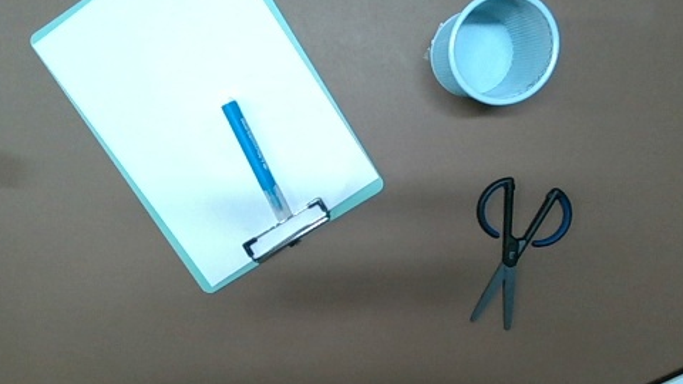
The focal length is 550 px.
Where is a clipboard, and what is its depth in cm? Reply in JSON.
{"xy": [160, 47], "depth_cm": 53.4}
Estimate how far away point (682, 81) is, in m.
0.54
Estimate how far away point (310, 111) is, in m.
0.55
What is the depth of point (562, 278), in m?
0.58
